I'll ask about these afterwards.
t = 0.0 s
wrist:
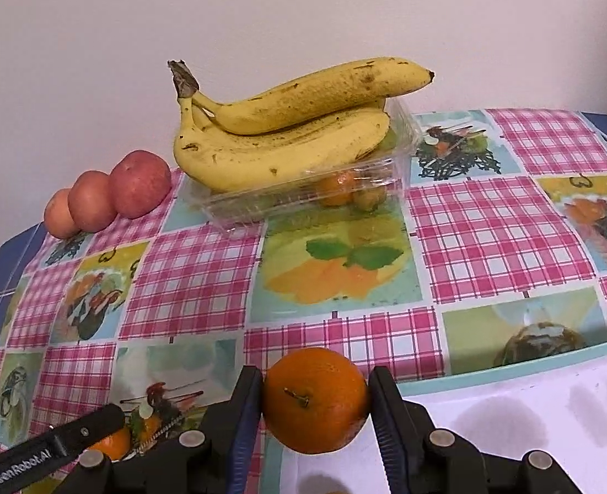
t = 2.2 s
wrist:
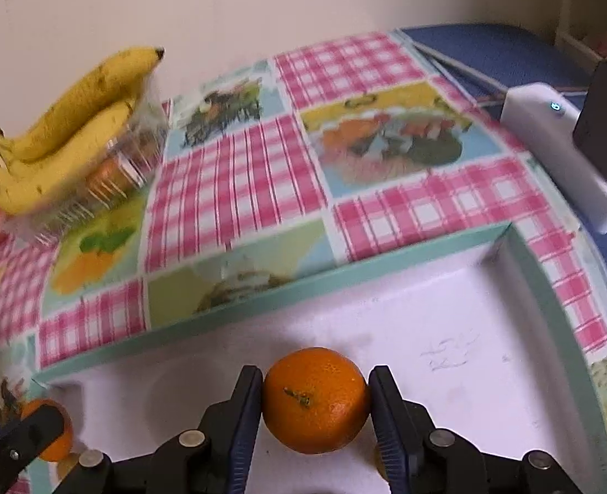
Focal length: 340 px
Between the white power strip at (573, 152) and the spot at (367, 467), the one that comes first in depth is the spot at (367, 467).
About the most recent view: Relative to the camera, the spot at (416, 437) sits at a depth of 2.7 inches.
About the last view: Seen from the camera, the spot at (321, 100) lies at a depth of 10.4 inches.
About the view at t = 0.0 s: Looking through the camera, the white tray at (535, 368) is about 5.1 inches away.
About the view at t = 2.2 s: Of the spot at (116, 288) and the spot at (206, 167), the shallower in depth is the spot at (116, 288).
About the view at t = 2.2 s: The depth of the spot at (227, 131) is 10.8 inches.
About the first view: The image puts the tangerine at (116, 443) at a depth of 6.7 inches.
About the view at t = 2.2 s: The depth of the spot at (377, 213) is 6.9 inches.
